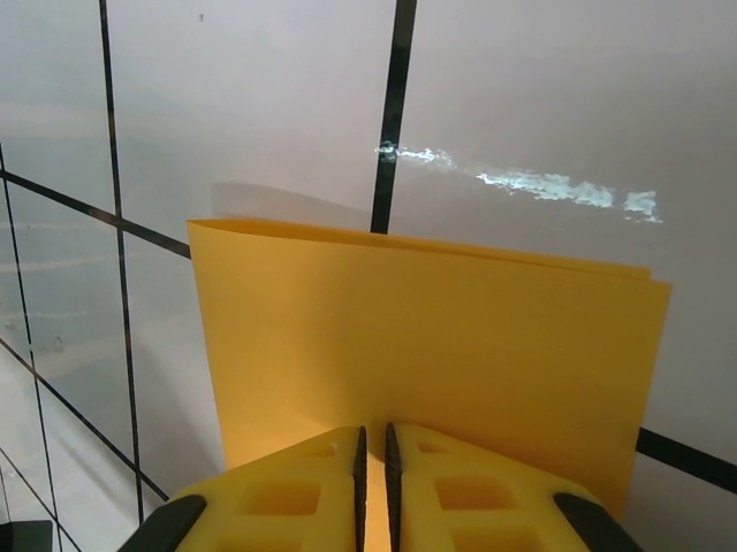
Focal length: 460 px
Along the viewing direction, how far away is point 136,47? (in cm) 11.9
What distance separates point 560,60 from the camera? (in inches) 2.4
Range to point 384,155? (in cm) 8.1
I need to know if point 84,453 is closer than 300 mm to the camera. Yep
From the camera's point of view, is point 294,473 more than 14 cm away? Nope
